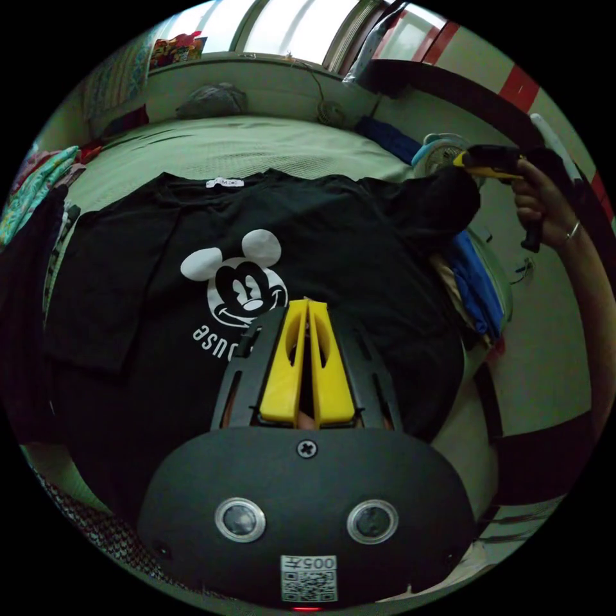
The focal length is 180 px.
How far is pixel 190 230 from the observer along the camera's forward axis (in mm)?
236

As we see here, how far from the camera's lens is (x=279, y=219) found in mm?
281

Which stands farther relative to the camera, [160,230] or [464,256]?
[464,256]

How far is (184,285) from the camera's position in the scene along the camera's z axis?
204 mm

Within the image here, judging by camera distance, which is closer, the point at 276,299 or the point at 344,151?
the point at 276,299

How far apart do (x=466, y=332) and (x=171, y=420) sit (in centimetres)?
52.1

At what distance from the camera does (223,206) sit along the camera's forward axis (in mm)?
276

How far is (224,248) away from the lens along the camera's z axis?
0.234 meters

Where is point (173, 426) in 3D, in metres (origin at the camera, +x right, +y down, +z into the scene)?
(-0.149, 0.124, 0.140)

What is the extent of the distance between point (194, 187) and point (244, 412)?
42.5 centimetres

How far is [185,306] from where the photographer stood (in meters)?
0.200

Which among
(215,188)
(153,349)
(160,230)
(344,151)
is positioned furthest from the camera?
(344,151)

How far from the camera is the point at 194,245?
22.8cm

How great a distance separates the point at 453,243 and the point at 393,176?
1.588ft

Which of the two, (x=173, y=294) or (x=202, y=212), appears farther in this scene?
(x=202, y=212)

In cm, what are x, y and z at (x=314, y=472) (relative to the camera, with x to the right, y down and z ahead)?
(0.1, 4.7, 4.1)

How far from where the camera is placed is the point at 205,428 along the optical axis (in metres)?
0.149

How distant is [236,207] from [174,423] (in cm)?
34.0

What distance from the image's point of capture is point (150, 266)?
0.193 m

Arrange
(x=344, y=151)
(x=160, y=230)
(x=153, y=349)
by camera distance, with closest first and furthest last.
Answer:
(x=153, y=349) < (x=160, y=230) < (x=344, y=151)

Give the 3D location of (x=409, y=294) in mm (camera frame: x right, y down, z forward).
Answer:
(181, -34, 300)

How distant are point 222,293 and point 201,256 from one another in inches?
2.60

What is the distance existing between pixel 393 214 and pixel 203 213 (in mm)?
398
